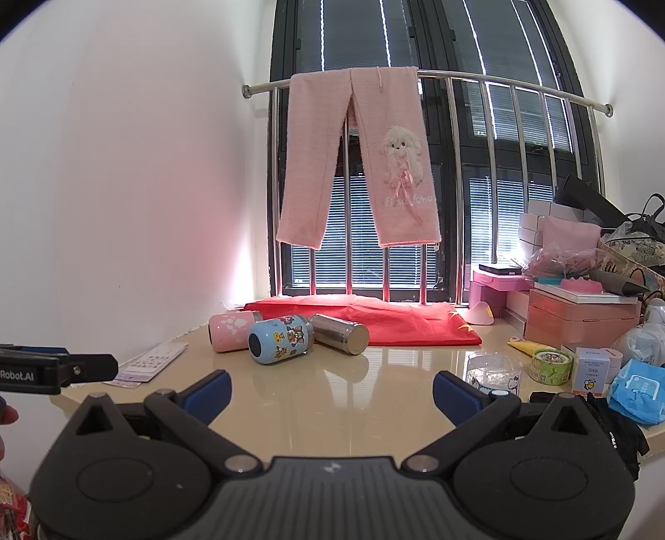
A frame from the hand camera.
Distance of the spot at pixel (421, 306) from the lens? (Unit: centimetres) Approx. 102.1 cm.
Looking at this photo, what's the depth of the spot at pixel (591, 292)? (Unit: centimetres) Approx. 47.0 cm.
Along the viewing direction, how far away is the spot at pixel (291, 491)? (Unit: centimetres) Approx. 4.7 cm.
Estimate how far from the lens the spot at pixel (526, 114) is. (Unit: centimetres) Approx. 90.8 cm.
